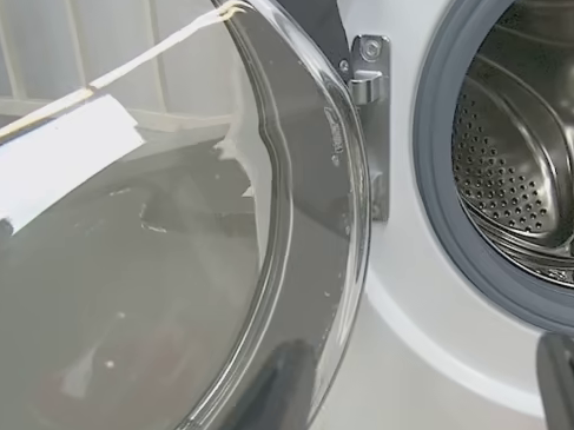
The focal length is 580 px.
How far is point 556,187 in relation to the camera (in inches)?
26.70

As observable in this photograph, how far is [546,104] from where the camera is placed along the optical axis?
65.0 centimetres

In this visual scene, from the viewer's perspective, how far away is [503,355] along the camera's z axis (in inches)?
17.85

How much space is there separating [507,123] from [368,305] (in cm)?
35.5

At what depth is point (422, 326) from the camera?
46.6 centimetres

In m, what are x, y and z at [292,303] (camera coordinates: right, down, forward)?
(0.004, 0.048, 0.316)

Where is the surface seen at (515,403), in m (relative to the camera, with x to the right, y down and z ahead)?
(0.190, 0.161, 0.451)

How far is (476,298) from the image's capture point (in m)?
0.44

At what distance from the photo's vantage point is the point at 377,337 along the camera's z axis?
1.533 ft

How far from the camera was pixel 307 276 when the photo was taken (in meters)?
0.31

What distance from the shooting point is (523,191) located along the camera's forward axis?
699mm

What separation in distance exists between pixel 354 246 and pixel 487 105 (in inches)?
18.78

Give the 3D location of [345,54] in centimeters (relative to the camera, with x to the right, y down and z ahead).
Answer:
(3.6, -9.6, 35.4)

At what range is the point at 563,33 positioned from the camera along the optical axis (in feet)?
1.97
